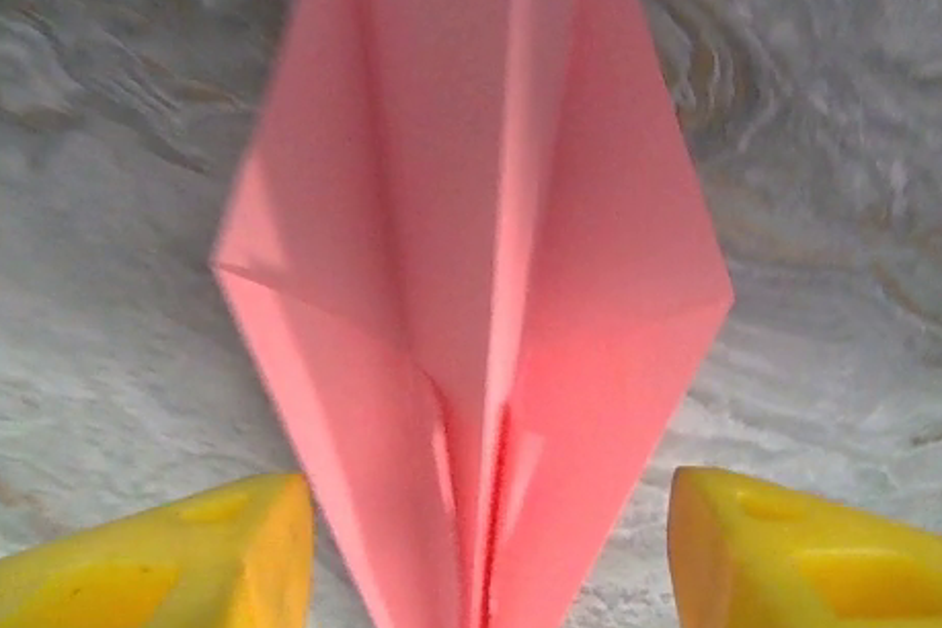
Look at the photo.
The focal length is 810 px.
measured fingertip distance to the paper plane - 8 cm
